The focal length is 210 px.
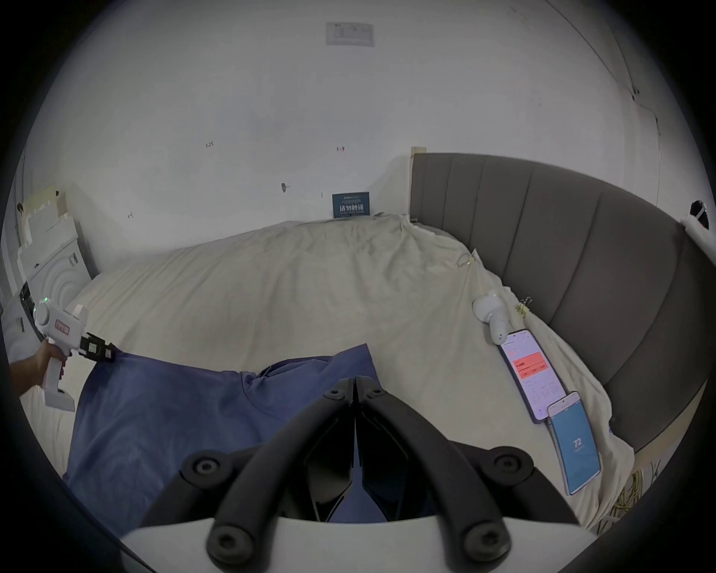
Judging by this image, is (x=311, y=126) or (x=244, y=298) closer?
(x=244, y=298)

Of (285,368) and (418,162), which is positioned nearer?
(285,368)

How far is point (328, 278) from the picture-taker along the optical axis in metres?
0.481

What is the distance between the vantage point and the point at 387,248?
59.2 centimetres

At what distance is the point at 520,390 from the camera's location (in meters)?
0.226

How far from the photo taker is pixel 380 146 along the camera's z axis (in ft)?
2.742

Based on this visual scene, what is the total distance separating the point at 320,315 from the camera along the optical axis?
379mm

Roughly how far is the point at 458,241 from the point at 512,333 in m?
0.301

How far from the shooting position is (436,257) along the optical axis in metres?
0.529

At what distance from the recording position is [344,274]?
1.619ft

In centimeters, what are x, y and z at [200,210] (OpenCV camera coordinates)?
(-77.5, -37.4, 80.9)

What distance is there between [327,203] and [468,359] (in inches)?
34.80

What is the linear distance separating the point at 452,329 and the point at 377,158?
85.7cm

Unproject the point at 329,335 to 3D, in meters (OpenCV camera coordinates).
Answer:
(-0.048, 0.080, 0.341)

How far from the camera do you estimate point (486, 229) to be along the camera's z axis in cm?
44.1

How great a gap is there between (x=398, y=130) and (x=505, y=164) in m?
0.665

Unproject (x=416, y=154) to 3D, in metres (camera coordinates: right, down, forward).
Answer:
(0.252, -0.576, 0.783)

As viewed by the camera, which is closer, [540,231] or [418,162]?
[540,231]

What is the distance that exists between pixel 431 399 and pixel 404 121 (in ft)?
3.513

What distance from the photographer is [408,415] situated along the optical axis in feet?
0.224

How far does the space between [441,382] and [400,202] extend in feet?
3.056

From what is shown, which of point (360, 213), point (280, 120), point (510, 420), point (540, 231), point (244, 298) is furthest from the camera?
point (360, 213)

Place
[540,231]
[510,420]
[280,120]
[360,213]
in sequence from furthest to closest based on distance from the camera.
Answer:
[360,213], [280,120], [540,231], [510,420]
